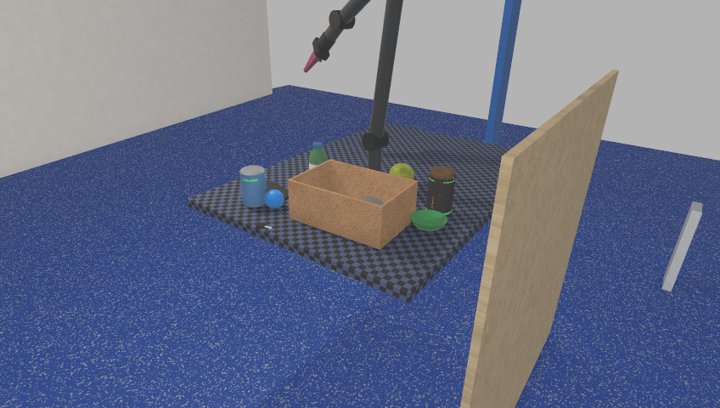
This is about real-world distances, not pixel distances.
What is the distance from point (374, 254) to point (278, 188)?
48.5cm

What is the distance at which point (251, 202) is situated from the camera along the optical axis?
132.2cm

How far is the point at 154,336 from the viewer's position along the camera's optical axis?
2.033 metres

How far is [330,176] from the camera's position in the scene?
4.557 feet

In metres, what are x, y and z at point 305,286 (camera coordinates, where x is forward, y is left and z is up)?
(2.394, 0.295, -0.442)

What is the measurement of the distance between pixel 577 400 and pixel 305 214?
53.55 inches

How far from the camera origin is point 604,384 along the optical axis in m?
1.828

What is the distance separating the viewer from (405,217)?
4.002ft

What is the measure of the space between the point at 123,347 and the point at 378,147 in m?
1.494

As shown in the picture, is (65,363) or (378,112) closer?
(378,112)

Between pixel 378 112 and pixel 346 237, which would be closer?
pixel 346 237

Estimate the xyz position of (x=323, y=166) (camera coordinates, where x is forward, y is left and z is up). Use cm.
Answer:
(134.0, 11.1, 11.4)

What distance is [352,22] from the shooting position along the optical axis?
1416 mm

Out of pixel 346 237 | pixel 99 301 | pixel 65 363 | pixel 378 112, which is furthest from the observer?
pixel 99 301

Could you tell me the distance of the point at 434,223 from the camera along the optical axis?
49.32 inches

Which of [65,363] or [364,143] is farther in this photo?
[65,363]

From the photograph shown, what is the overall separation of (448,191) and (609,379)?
1256 millimetres

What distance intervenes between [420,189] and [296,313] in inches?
41.69

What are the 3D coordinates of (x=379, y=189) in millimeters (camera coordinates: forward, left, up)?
(1305, -59, 44)

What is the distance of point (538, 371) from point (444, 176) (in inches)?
45.35

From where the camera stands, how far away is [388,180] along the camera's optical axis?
1.278 metres

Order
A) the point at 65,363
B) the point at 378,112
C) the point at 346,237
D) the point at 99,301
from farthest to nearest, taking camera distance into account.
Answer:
the point at 99,301 → the point at 65,363 → the point at 378,112 → the point at 346,237

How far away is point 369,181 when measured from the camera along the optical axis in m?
1.315
